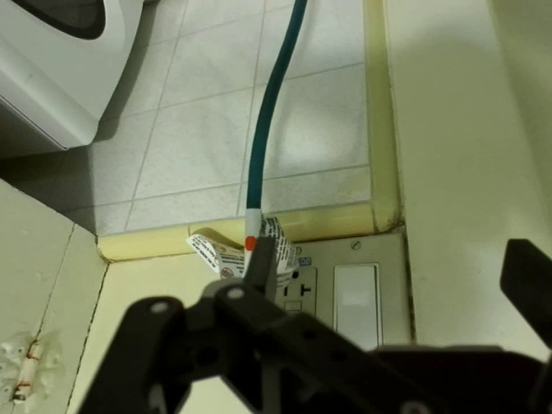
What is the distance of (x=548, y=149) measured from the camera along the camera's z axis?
0.39 meters

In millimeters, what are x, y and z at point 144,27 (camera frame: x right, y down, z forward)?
(-161, -222, 535)

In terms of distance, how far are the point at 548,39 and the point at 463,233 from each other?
1.067ft

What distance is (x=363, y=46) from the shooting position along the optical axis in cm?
38.4

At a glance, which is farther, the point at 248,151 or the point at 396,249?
the point at 248,151

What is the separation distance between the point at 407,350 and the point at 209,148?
1.063 ft

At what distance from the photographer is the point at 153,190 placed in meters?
0.39

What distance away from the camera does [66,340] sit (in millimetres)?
349

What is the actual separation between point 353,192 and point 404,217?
0.04 meters

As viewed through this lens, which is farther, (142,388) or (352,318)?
(352,318)

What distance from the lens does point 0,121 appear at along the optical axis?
373mm

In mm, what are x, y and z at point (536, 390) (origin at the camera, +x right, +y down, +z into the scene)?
(45, 32, 70)

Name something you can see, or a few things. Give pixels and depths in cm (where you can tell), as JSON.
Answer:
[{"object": "dark cord", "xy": [268, 115]}, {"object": "switch", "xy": [356, 299], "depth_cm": 28.6}]

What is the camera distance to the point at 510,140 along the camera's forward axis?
0.29 metres

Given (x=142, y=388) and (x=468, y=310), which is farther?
(x=468, y=310)

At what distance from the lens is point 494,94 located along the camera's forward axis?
12.27 inches

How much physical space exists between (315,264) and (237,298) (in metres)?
0.20

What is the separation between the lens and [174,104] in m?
0.44
